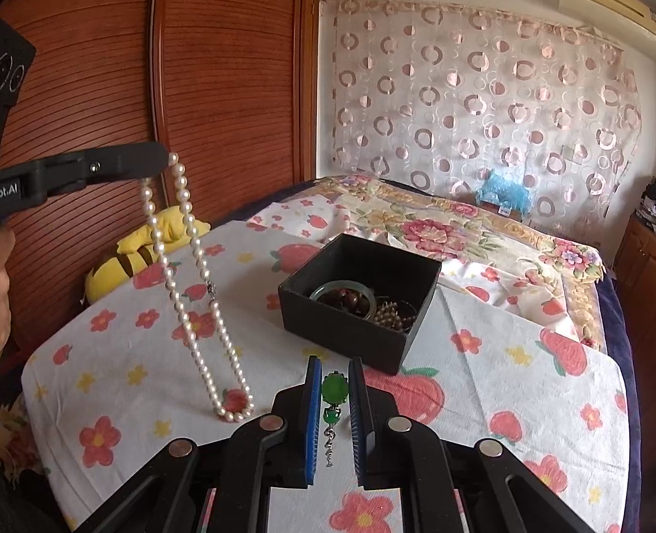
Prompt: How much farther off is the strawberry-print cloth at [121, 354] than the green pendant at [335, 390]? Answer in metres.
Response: roughly 0.16 meters

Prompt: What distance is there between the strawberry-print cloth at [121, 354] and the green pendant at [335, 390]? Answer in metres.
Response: roughly 0.29 meters

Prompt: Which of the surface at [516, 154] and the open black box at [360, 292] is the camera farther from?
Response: the surface at [516, 154]

